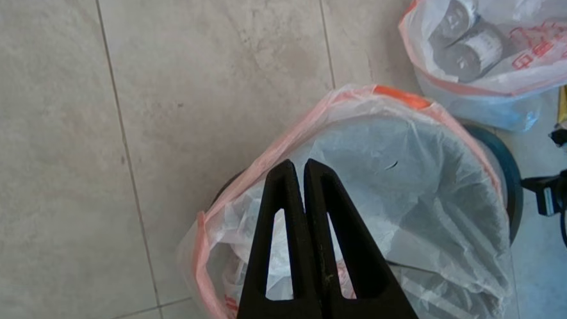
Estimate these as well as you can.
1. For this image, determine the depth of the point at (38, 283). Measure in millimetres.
475 mm
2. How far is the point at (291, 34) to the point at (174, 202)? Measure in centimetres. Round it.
29 cm
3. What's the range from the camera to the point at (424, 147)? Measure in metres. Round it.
0.33 m
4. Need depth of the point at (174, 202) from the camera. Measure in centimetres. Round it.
54 cm
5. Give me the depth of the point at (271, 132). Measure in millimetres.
596 mm
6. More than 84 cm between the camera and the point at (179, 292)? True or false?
false
